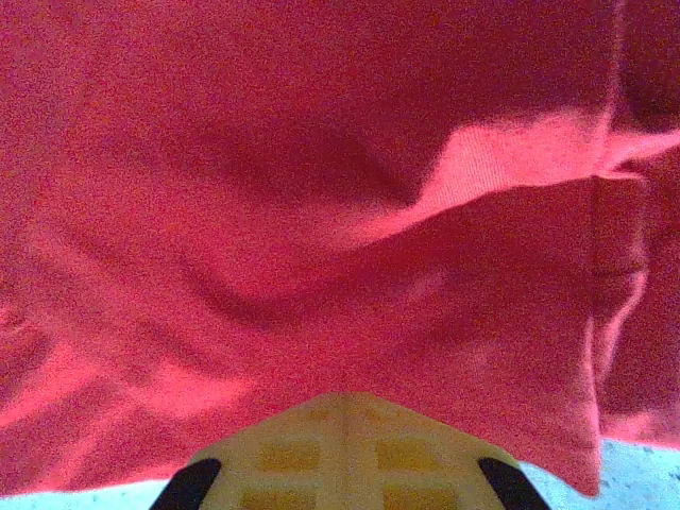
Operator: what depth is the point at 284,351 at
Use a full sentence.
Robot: The point at 284,351 lies at roughly 136 mm from the camera.
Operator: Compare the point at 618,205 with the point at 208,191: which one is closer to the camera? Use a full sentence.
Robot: Of the point at 208,191 and the point at 618,205, the one nearer the lens is the point at 618,205.
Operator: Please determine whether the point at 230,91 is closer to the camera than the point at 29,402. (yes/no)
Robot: yes
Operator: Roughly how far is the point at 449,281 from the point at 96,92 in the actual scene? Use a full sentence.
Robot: The actual distance between the point at 449,281 and the point at 96,92 is close to 119 mm.
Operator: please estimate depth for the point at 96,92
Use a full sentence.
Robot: Relative to the camera, the point at 96,92 sits at a depth of 124 mm.
